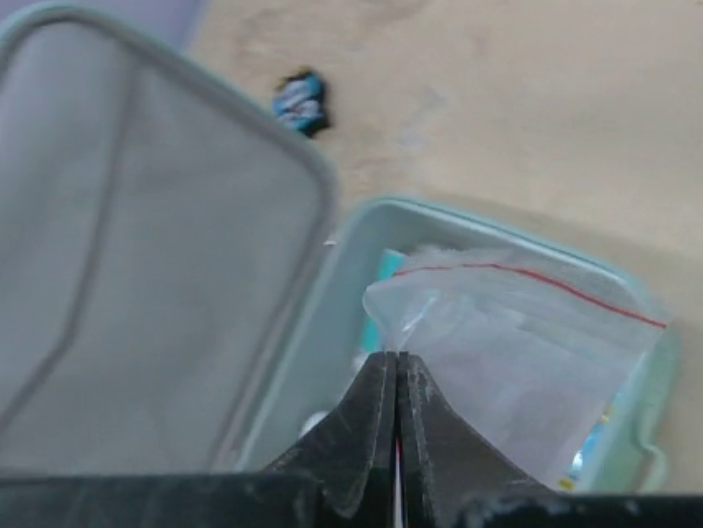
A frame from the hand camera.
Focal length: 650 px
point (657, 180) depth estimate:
0.416 m.
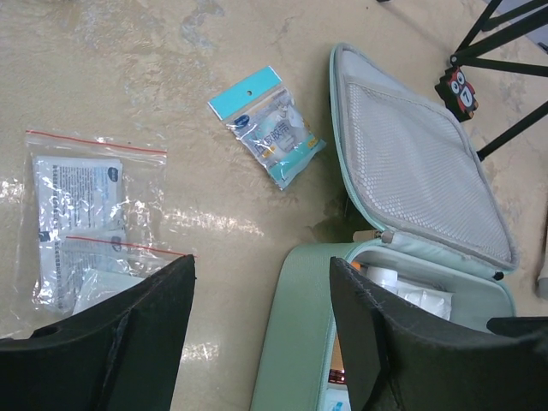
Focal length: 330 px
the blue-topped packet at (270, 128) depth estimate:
0.300 m.
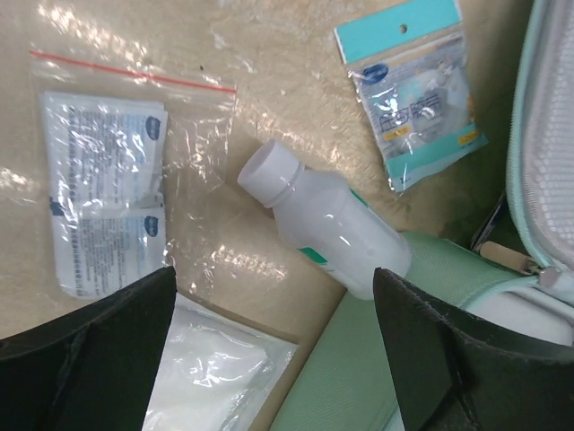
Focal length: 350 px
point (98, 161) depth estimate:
0.162 m.
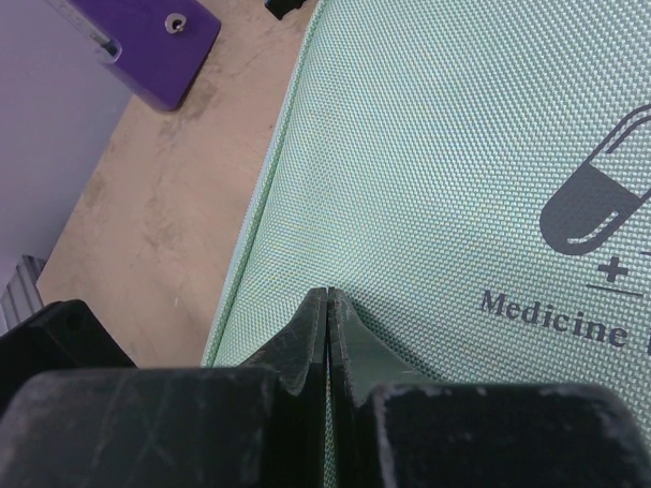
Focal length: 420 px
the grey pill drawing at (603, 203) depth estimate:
0.103 m.
